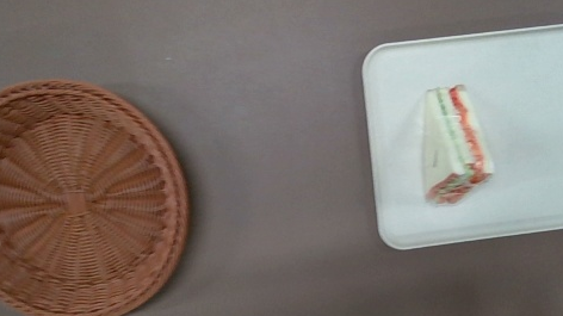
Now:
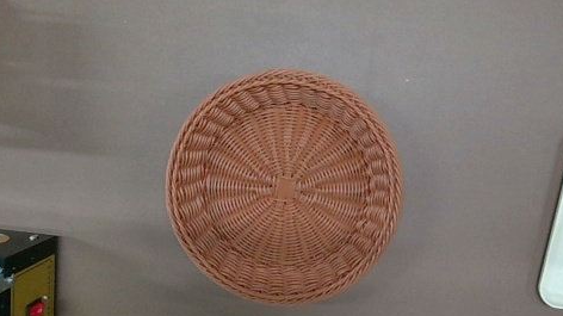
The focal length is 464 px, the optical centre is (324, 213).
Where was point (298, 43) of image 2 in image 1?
[46, 53]
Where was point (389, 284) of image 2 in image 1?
[224, 270]
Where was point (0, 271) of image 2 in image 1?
out of view
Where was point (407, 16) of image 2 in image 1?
out of view
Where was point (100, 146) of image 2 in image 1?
out of view
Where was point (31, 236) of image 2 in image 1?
out of view
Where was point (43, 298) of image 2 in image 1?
out of view
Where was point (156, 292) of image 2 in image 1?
out of view
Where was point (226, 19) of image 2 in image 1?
out of view
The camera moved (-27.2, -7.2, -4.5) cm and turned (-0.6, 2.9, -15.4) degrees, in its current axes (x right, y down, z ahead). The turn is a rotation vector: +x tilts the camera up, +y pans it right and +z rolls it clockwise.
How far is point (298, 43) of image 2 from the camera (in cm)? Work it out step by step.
Match in image 1: (46, 53)
Lens distortion: small
Without the rotation = (46, 53) rotated by (0.6, -2.9, 15.4) degrees = (68, -31)
Parallax in x = 68 - 298 = -230 px
Pixels from centre = 68 - 324 = -256 px
Depth = (focal length * move right - pixels from centre * move ahead) / parallax = (464 * (-27.2) - (-256) * (-4.5)) / (-230) = (-12620.8 - 1152) / (-230) = -13772.8 / (-230) = 59.9 cm
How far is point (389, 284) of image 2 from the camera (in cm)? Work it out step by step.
Match in image 1: (224, 270)
Lens distortion: small
Without the rotation = (224, 270) rotated by (0.6, -2.9, 15.4) degrees = (188, 234)
Parallax in x = 188 - 389 = -201 px
Pixels from centre = 188 - 324 = -136 px
Depth = (focal length * move right - pixels from centre * move ahead) / parallax = (464 * (-27.2) - (-136) * (-4.5)) / (-201) = (-12620.8 - 612) / (-201) = -13232.8 / (-201) = 65.8 cm
